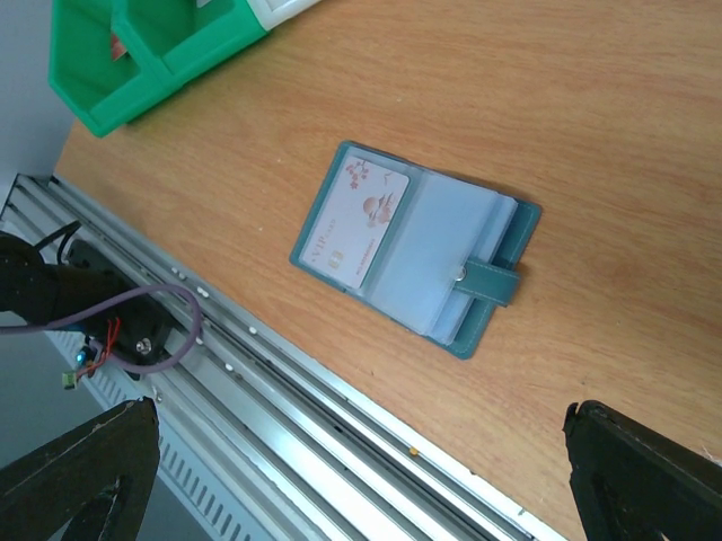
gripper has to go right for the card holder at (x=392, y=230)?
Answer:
Yes.
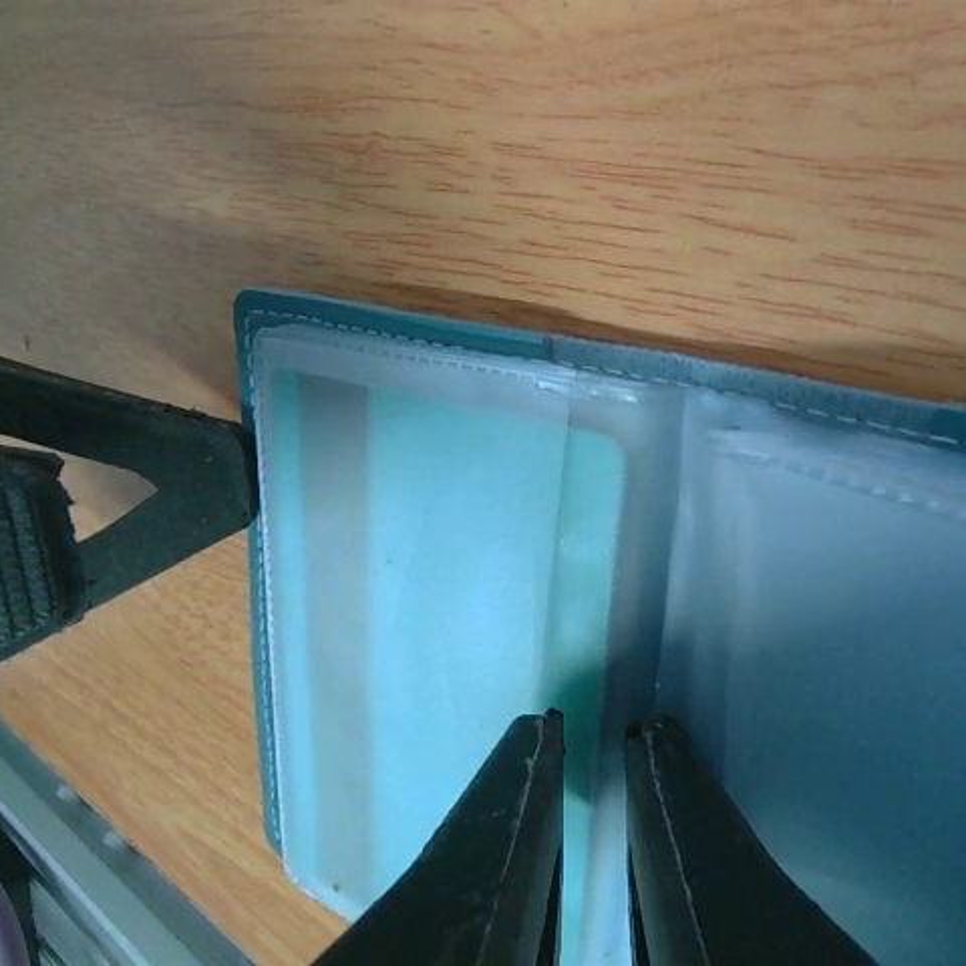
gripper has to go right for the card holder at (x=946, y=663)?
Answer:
Yes.
